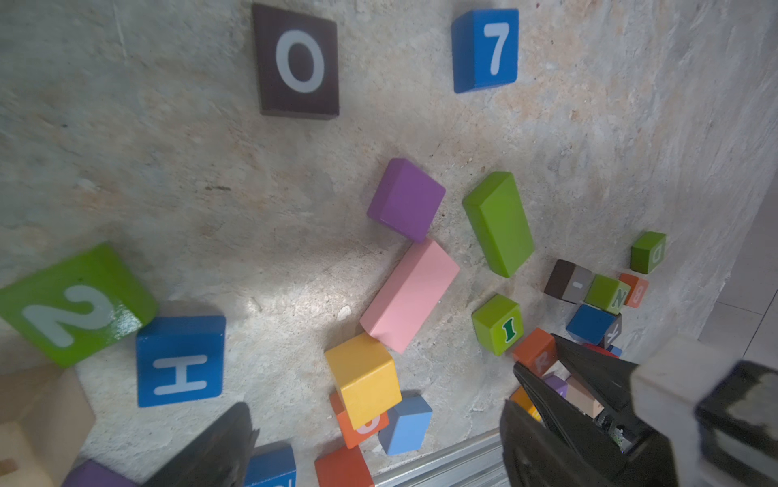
Operator: If the items were listed from top to bottom as they appear in the image, would the pink block at pixel 410,294 come after the yellow cube at pixel 364,379?
Robot: No
Operator: Suppose a light puff of air blows the long green block at pixel 499,223 slightly toward the camera's right. Do the long green block at pixel 499,223 and the yellow cube at pixel 364,379 end up further apart or closer together?
Robot: Further apart
Operator: Which side edge of the image does the yellow cube at pixel 364,379 manage to be nearer to than the long green block at pixel 499,223, right or left?
Robot: Left
